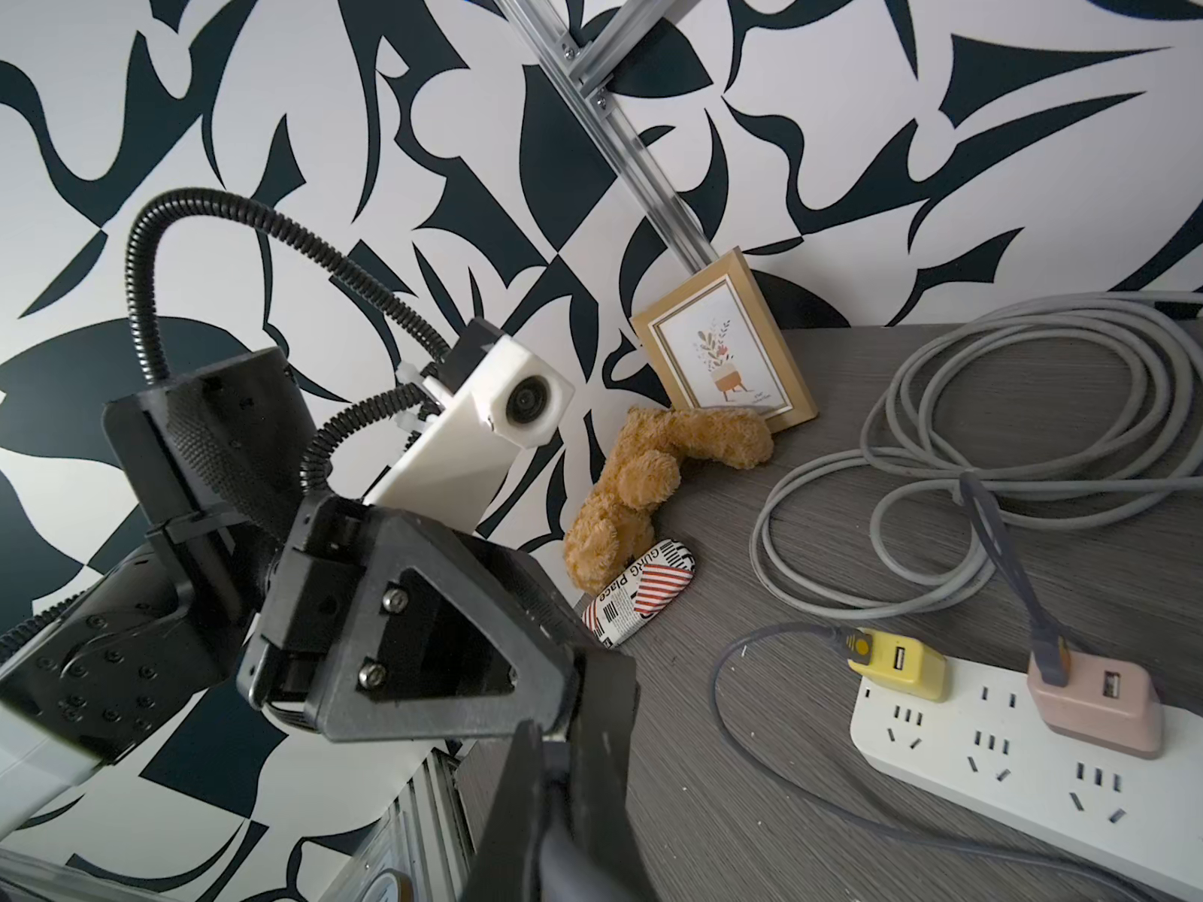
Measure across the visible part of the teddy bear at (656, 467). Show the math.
Real span ≈ 24.3 cm
Opposite edges: (564, 540), (733, 408)
Span in the image = √((733 - 564)² + (540 - 408)²) = 214 px
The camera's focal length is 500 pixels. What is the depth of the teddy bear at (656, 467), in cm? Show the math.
Distance = focal length · real span / span in the image = 500 · 24.3 / 214 = 56.8 cm
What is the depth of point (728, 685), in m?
0.450
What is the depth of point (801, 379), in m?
0.553
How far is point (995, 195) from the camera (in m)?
0.413
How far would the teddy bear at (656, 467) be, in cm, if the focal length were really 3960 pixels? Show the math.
Distance = focal length · real span / span in the image = 3960 · 24.3 / 214 = 449.7 cm
